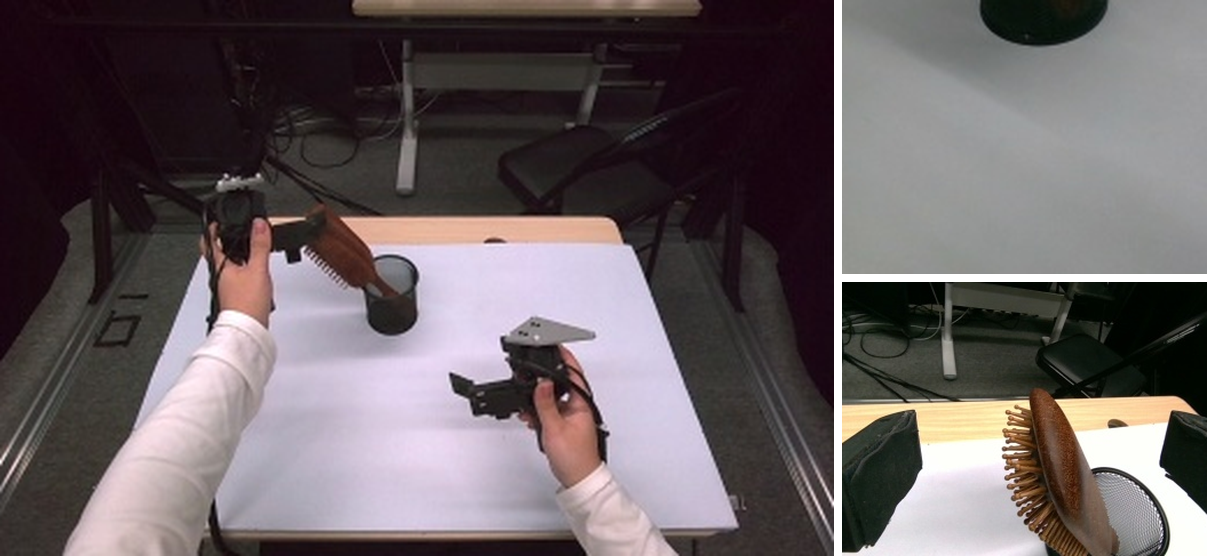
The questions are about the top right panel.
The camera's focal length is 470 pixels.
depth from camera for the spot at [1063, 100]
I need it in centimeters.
25.7 centimeters
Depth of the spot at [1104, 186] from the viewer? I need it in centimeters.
22.4 centimeters
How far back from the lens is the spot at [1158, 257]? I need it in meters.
0.203 meters
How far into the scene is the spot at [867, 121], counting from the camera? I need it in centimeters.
25.7 centimeters
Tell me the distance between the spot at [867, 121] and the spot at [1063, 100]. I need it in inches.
4.3 inches
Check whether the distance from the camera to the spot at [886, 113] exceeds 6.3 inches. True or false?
true
